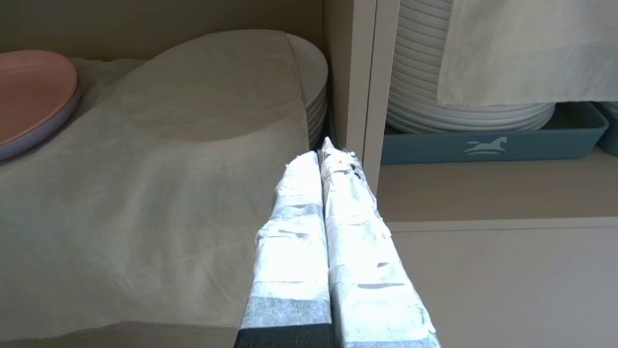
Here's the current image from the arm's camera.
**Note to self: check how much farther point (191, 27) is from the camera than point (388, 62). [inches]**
12.4 inches.

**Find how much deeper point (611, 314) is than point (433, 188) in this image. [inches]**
3.3 inches.

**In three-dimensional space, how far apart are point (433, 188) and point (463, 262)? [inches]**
3.4 inches.

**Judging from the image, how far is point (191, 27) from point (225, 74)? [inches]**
7.0 inches.

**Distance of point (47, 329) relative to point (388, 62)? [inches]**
19.3 inches.

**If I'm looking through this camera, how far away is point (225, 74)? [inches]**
19.0 inches.

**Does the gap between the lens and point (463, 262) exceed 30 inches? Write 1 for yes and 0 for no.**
0

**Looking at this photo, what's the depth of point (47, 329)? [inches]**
18.6 inches.

